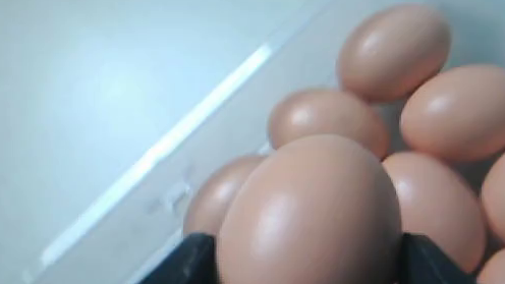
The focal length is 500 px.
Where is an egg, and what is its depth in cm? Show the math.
Position in the image: (307, 250)
Edge pixels: (216, 259), (396, 259)
Apparent size = 396 - 216 = 180 px
Real size: about 3.8 cm
Depth = focal length * real size / apparent size = 500 * 3.8 / 180 = 10.6 cm
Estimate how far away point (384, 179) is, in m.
0.114
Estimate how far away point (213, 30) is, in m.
0.303
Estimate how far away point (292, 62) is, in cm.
23.4
